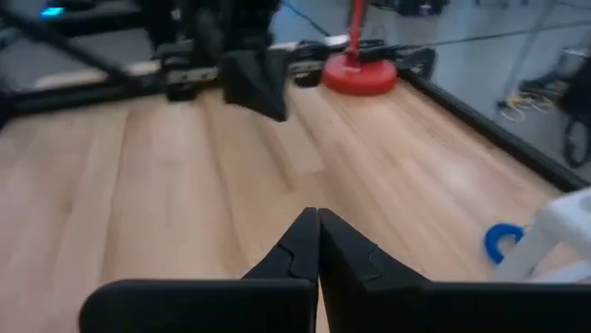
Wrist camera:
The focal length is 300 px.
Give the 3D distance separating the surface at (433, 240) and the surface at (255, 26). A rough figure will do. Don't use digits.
Twenty-nine centimetres
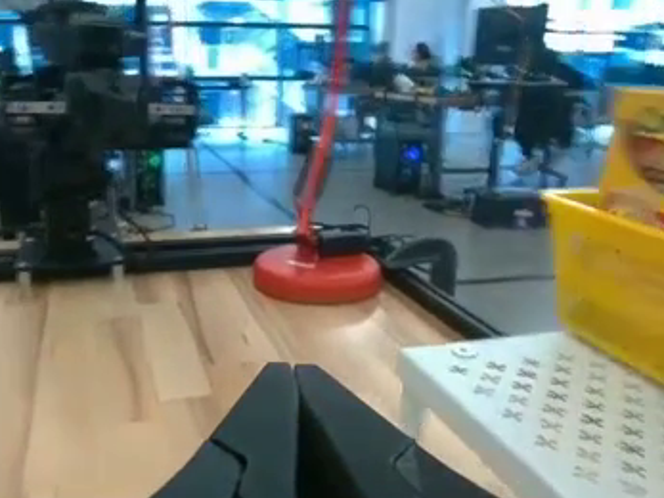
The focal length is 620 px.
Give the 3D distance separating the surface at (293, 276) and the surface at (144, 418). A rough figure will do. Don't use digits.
Twenty-eight centimetres
